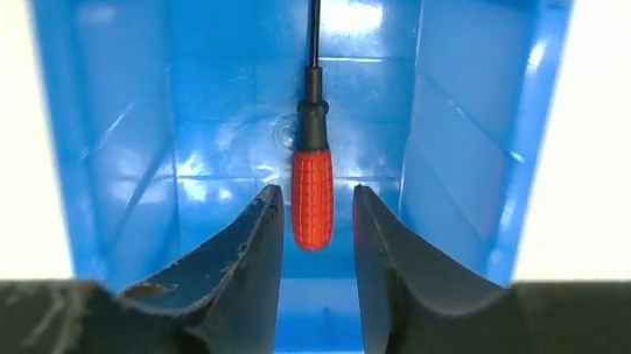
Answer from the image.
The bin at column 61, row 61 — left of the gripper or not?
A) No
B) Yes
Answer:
B
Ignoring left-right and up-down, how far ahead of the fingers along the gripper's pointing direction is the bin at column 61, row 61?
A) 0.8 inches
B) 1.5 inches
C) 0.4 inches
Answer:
A
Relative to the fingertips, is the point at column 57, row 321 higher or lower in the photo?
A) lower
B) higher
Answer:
A
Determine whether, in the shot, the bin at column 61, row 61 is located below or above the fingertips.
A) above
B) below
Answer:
A
